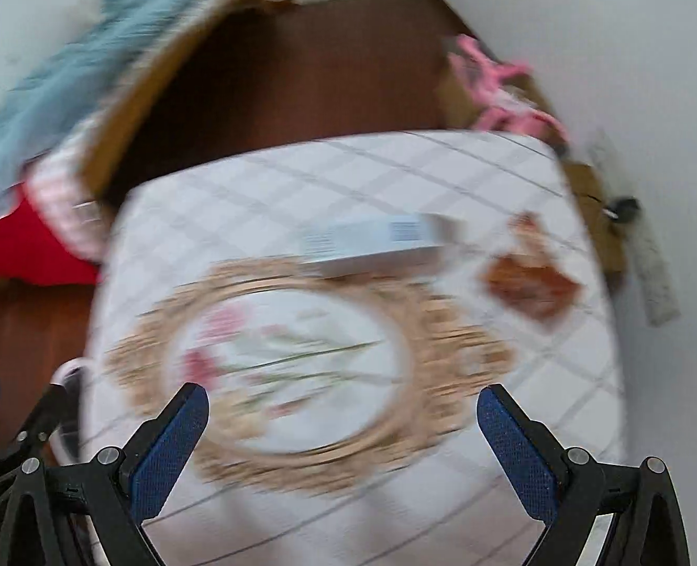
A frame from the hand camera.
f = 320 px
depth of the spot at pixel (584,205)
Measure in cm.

~52.3 centimetres

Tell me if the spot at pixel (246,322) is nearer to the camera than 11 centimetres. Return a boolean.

false

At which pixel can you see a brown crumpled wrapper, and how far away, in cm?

(530,278), 23.7 centimetres

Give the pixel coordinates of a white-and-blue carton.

(376,244)

